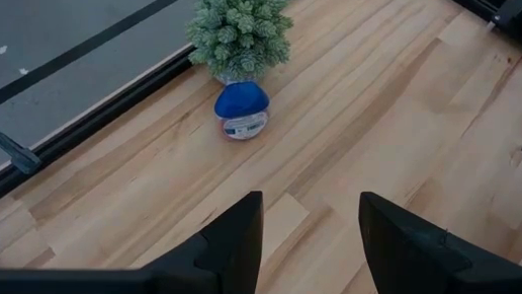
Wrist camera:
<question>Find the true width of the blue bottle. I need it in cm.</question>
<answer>6.6 cm</answer>
